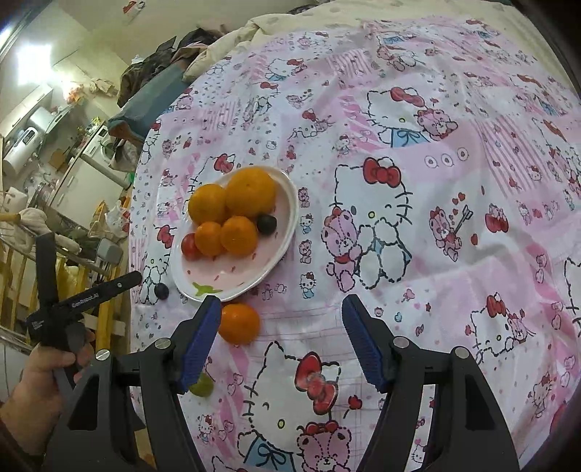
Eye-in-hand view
Using depth, how far is the orange located at (251, 190) from the red tomato located at (190, 251)? Reply in plain English.
Answer:
Around 0.118 m, point to point.
Would you mind estimating how wide the orange located at (251, 190) is? Reply in plain English.
Answer:
Just about 0.061 m.
Tell me the distance between the camera and the orange located at (251, 190). Reply in plain English.
Answer:
The camera is 0.248 m from the orange located at (251, 190).
